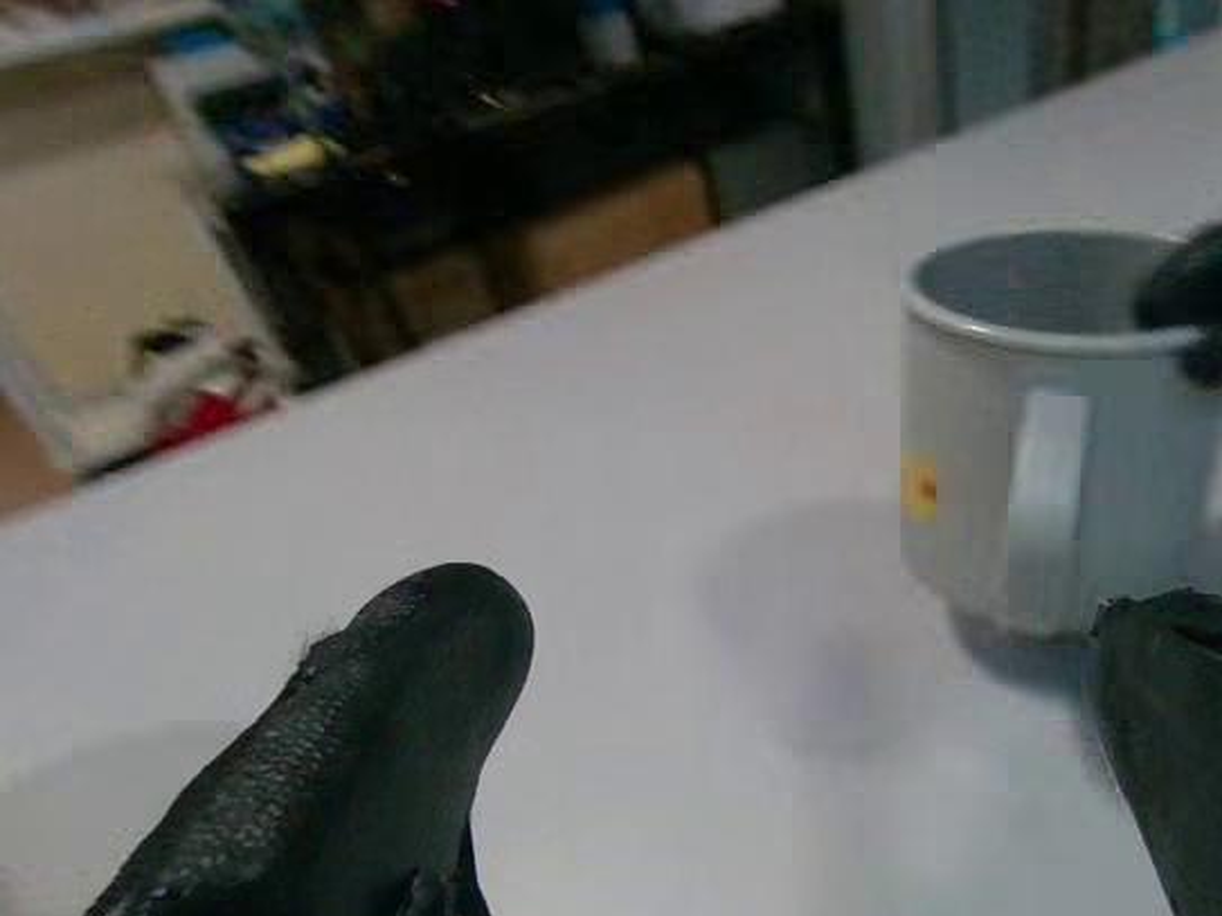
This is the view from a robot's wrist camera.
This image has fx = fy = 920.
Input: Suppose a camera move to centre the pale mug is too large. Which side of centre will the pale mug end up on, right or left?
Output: left
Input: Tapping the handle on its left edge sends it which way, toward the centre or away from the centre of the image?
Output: away from the centre
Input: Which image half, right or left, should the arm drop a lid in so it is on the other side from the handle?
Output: left
